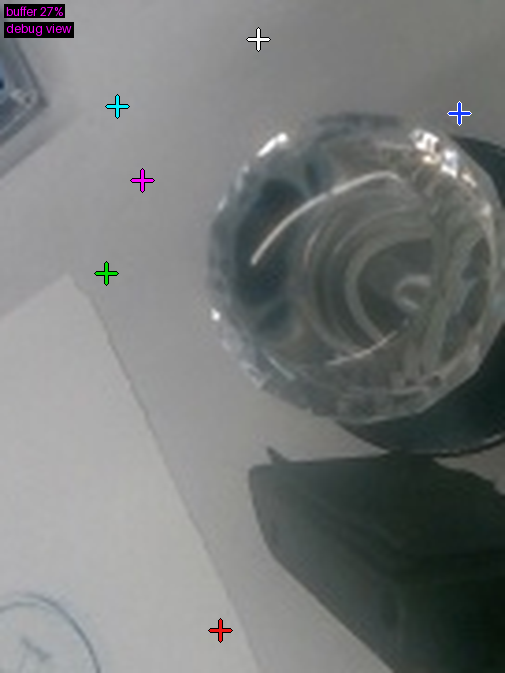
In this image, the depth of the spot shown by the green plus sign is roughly 180 mm.
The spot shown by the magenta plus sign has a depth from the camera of 177 mm.
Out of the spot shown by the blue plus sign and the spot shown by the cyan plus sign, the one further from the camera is the spot shown by the cyan plus sign.
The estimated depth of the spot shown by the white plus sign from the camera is 167 mm.
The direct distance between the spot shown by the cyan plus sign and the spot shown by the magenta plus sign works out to 19 mm.
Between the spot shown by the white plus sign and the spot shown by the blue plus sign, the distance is 47 mm.
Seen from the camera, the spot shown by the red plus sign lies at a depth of 166 mm.
